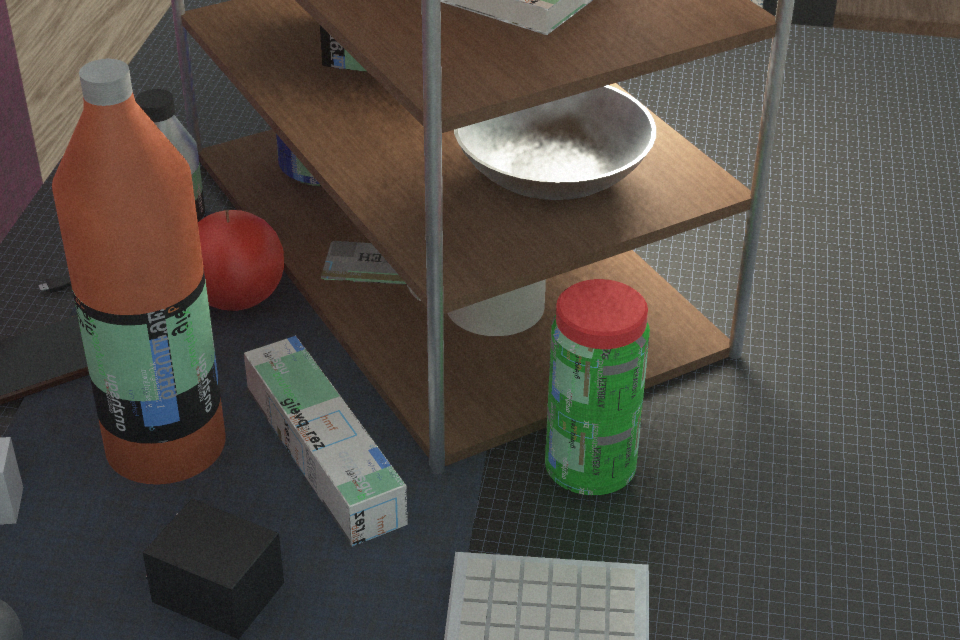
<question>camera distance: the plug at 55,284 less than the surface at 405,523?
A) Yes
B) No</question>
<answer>B</answer>
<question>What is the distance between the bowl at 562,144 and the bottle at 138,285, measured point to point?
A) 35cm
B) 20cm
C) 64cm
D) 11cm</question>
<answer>A</answer>
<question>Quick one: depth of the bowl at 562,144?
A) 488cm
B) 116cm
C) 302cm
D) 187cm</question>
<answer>B</answer>
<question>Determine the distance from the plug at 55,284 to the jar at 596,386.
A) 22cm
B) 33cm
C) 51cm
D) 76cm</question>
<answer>C</answer>
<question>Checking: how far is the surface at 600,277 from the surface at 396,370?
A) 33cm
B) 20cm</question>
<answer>B</answer>
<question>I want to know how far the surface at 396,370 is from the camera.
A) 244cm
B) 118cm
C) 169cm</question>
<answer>B</answer>
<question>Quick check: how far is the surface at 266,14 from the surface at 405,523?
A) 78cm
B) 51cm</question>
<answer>B</answer>
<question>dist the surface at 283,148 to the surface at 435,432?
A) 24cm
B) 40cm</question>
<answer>B</answer>
